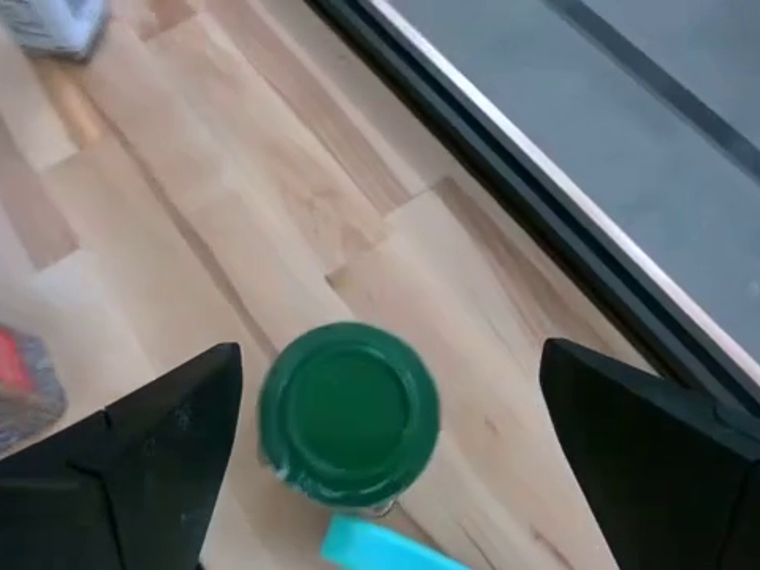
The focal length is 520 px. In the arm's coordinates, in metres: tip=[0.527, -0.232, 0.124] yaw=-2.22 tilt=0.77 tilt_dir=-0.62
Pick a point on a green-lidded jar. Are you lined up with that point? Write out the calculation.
Green-lidded jar: at (350, 415)
Where the gripper would land if it went straight down: (401, 388)
Error right in the picture ≈ -0.012 m
Error up in the picture ≈ -0.006 m
Picture right, in the arm's axes = (cos(yaw), sin(yaw)) = (cos(-2.22), sin(-2.22)) = (-0.605, -0.797)
Picture up, in the arm's axes = (-sin(yaw), cos(yaw)) = (0.797, -0.605)
Move = error right × picture right + error up × picture up = -0.012 × (-0.605, -0.797) + (-0.006) × (0.797, -0.605) = (0.002, 0.013) m
Goal = tip + move = (0.527, -0.232) + (0.002, 0.013) = (0.529, -0.219) m
Length of the move = √(0.002² + 0.013²) = 0.013 m
Lined up (within 0.02 m)? 0.013 < 0.02, so yes
